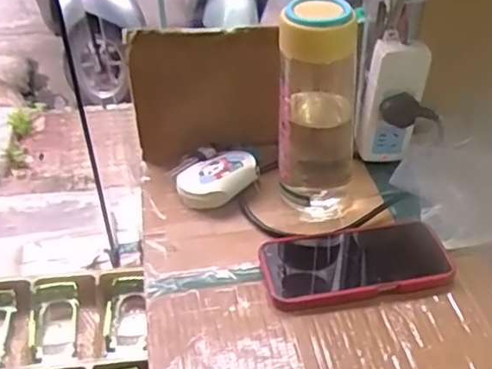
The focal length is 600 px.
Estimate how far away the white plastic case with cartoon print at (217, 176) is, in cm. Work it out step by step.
Endpoints: (178, 195), (258, 166)
Physical span ≈ 8.5 cm
Span in pixels = √((258 − 178)² + (195 − 166)²) = 85 px
Distance from the camera = focal length × physical span ÷ span in pixels = 600 × 8.5 ÷ 85 = 60.0 cm
